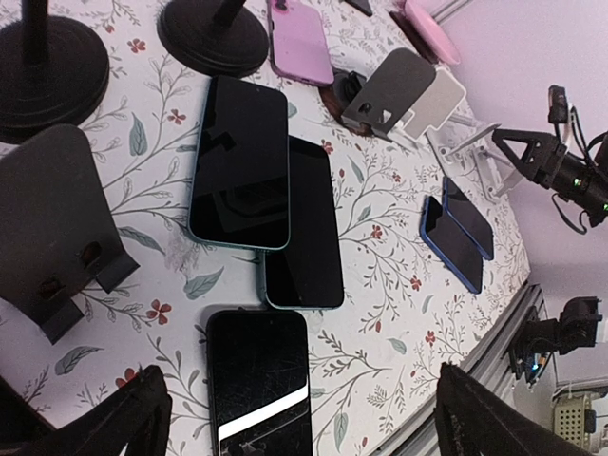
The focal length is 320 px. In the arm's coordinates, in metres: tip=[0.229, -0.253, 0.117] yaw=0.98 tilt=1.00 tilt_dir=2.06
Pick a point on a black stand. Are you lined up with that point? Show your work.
Black stand: at (214, 37)
Where the gripper would land, going straight down: (194, 365)
Offset right in the image ≈ -0.027 m (measured parallel to the ground, though from here the point appears right of the landing spot)
Offset up in the image ≈ 0.258 m
Image right, in the arm's axes = (cos(yaw), sin(yaw)) = (cos(0.98), sin(0.98)) = (0.557, 0.830)
Image up, in the arm's axes = (-sin(yaw), cos(yaw)) = (-0.830, 0.557)
Move = offset right * image right + offset up * image up = -0.027 * (0.557, 0.830) + 0.258 * (-0.830, 0.557) = (-0.229, 0.121) m
Target = tip + move = (0.229, -0.253) + (-0.229, 0.121) = (0.000, -0.132) m
Distance to move = sqrt((-0.229)^2 + 0.121^2) = 0.259 m
Lined up (within 0.02 m)? 0.259 >= 0.02, so no
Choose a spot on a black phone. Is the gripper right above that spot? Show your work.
Black phone: at (256, 347)
Where the gripper would land, going straight down: (194, 365)
Offset right in the image ≈ 0.038 m
Offset up in the image ≈ 0.013 m
Image right, in the arm's axes = (cos(yaw), sin(yaw)) = (cos(0.98), sin(0.98)) = (0.557, 0.830)
Image up, in the arm's axes = (-sin(yaw), cos(yaw)) = (-0.830, 0.557)
Move = offset right * image right + offset up * image up = 0.038 * (0.557, 0.830) + 0.013 * (-0.830, 0.557) = (0.010, 0.039) m
Target = tip + move = (0.229, -0.253) + (0.010, 0.039) = (0.239, -0.214) m
Distance to move = sqrt(0.010^2 + 0.039^2) = 0.040 m
Lined up (within 0.02 m)? 0.040 >= 0.02, so no
